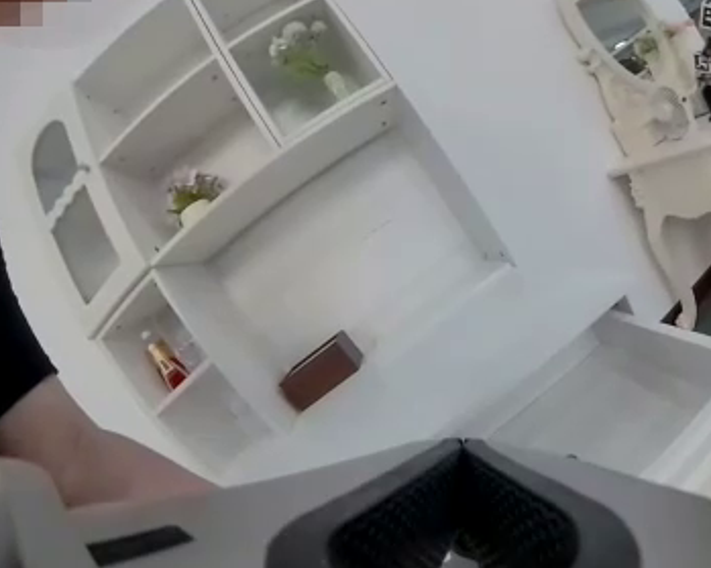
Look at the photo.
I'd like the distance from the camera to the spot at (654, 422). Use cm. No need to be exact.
21 cm.
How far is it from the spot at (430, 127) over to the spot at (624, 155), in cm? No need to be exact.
82 cm.
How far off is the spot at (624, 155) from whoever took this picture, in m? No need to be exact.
0.79 m.
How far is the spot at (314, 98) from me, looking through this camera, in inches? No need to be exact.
35 in.
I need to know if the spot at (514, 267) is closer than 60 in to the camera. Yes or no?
Yes.
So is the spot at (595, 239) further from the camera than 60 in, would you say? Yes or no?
No.
